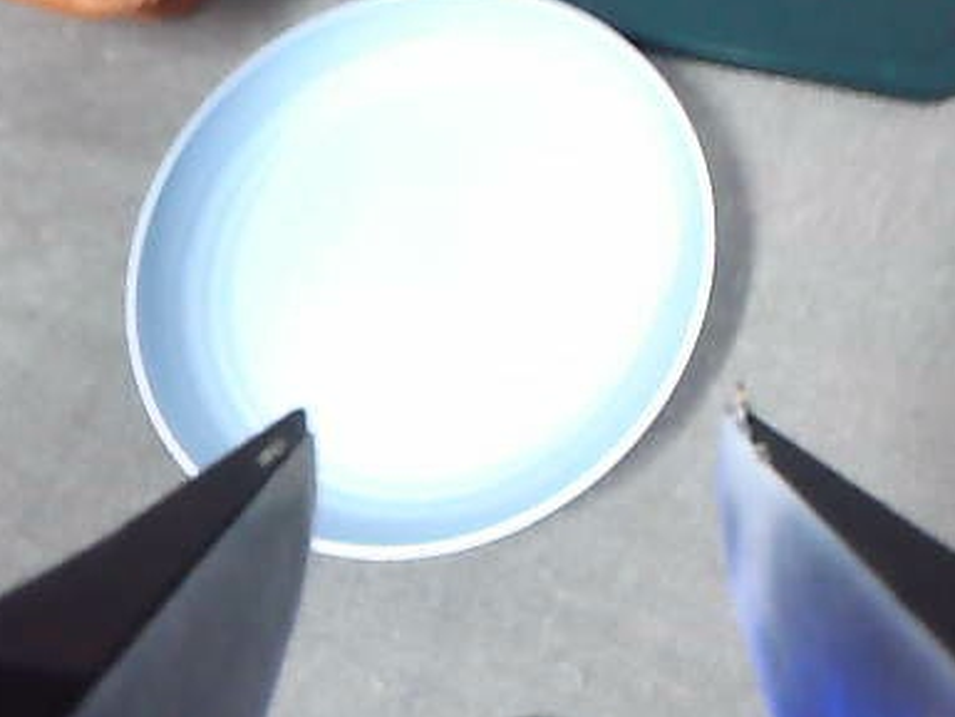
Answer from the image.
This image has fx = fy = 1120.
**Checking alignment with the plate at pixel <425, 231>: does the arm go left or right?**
left

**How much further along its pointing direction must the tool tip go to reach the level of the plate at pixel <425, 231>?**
approximately 0.260m

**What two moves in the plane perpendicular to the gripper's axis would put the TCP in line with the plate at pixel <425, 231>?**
left by 0.033m; down by 0.073m

